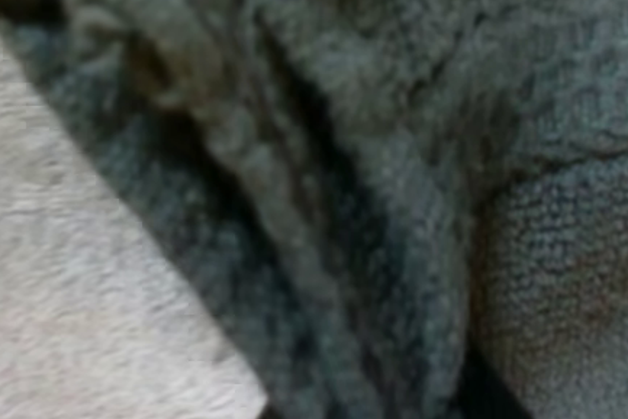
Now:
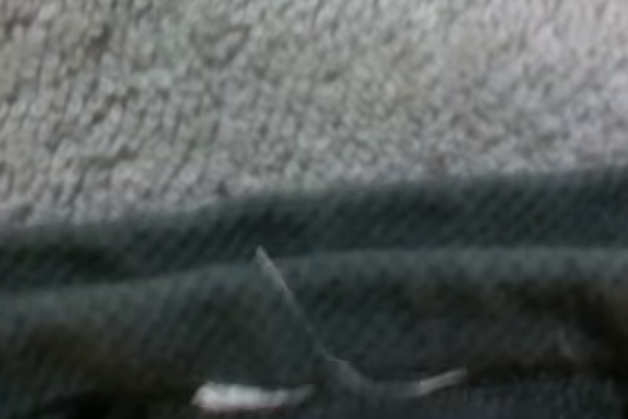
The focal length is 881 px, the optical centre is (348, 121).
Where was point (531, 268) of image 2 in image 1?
out of view
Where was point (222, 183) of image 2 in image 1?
out of view
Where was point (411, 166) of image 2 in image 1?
out of view
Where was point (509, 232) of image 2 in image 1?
out of view
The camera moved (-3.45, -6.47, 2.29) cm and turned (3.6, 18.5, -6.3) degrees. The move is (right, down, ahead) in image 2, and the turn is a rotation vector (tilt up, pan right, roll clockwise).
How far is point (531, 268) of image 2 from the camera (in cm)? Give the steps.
Same point in image 1: out of view, so can't triangulate
Estimated depth ~ 9.7 cm
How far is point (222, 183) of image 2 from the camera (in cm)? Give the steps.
Same point in image 1: out of view, so can't triangulate
Estimated depth ~ 11.4 cm
